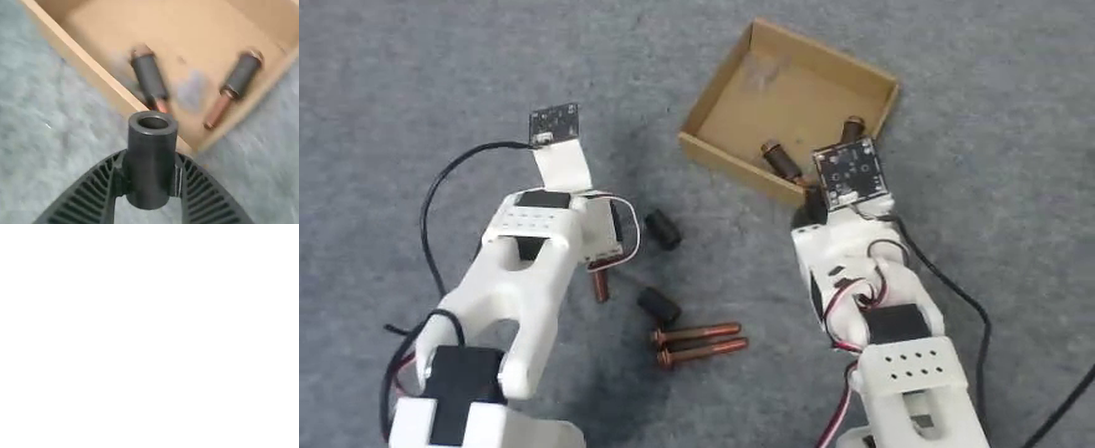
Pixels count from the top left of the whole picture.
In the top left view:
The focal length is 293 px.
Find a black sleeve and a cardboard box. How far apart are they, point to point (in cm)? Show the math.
Black sleeve: pixel (150, 144), depth ≈ 10.7 cm
Cardboard box: pixel (78, 56), depth ≈ 19.2 cm
Offset in the image plane ≈ 6.9 cm
Depth offset = 19.2 - 10.7 = 8.5 cm
Distance = sqrt(offset in the image plane^2 + depth offset^2) = sqrt(6.9^2 + 8.5^2) = 10.9 cm
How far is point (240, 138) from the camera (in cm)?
21.5
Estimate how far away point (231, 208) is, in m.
0.093
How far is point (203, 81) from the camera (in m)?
0.234
